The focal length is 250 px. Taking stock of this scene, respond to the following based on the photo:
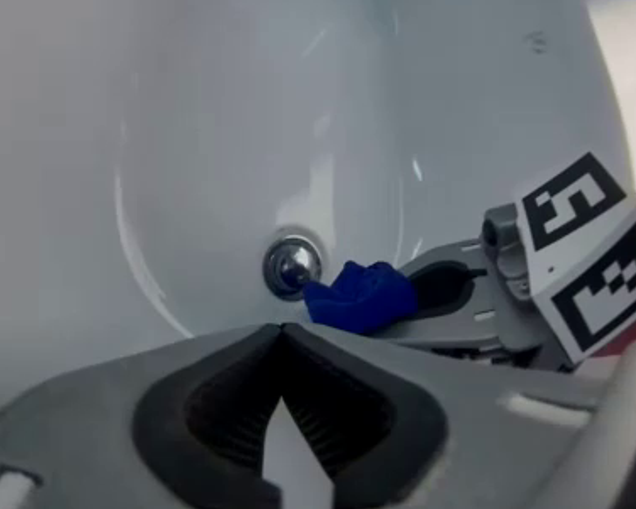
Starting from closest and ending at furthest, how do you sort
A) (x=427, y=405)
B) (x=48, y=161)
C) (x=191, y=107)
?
(x=427, y=405) < (x=48, y=161) < (x=191, y=107)

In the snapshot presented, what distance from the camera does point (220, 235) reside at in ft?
0.763

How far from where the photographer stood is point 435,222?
34.0 centimetres

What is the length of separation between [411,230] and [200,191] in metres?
0.277

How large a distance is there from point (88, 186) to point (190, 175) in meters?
0.093

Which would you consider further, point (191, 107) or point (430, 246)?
point (430, 246)

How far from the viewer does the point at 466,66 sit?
29.9 centimetres

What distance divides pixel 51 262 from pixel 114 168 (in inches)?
3.96

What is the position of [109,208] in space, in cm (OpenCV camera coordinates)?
(-17.8, -3.3, 17.4)

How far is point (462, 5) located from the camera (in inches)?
10.92

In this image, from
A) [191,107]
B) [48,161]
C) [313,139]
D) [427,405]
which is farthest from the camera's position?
[313,139]

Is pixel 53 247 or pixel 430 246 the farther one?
pixel 430 246

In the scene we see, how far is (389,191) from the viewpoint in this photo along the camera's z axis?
0.342 m

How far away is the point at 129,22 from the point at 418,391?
359 mm

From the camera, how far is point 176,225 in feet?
0.685

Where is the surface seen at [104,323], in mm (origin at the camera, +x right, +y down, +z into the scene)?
(-184, 70, 180)

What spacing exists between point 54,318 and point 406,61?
583 mm

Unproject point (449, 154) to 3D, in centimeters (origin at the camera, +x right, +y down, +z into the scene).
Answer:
(18.9, -13.4, 32.8)

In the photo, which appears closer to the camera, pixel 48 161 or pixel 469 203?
pixel 48 161

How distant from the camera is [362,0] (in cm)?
32.7

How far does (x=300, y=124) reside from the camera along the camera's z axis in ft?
0.893

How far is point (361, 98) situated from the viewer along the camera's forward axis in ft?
1.046

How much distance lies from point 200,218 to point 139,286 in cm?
8.4
